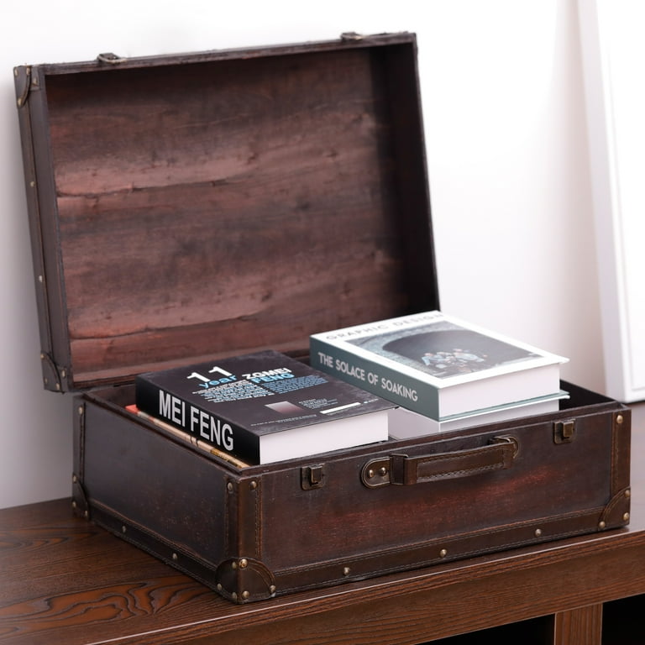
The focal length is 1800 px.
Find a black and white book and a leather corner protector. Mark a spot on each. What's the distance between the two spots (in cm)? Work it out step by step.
Black and white book: pixel (436, 364), depth: about 201.5 cm
Leather corner protector: pixel (244, 580), depth: about 185.1 cm
Gap across the image: about 30.2 cm
Depth gap = 201.5 - 185.1 = 16.4 cm
Distance = sqrt(gap across the image^2 + depth gap^2) = sqrt(30.2^2 + 16.4^2) = 34.4 cm
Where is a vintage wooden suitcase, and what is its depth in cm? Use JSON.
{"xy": [271, 269], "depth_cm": 228.8}
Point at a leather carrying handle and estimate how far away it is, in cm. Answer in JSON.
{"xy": [441, 464], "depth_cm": 191.0}
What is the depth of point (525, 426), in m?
1.957
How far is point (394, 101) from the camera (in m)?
2.305
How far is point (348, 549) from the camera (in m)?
1.898
